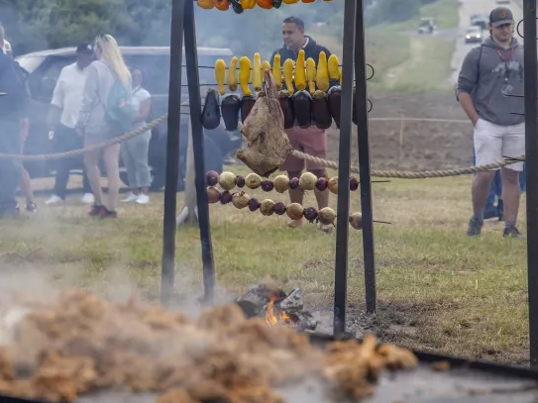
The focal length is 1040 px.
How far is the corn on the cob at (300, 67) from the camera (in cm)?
689.8
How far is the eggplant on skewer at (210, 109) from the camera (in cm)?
684.0
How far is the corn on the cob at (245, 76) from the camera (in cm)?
690.2
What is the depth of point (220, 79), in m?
7.13
